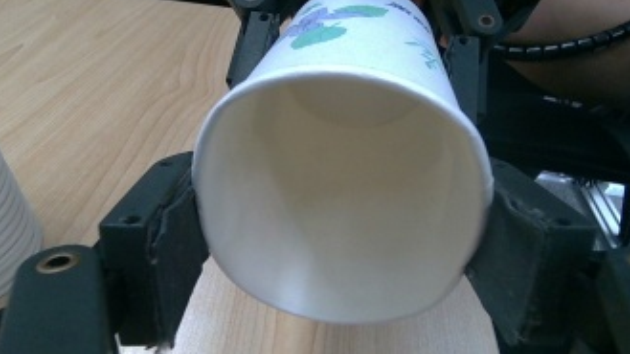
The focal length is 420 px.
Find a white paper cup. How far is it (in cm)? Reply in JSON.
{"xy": [343, 173], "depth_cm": 13.1}
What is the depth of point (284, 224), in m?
0.115
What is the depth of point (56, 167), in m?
0.264
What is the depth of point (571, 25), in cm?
28.2
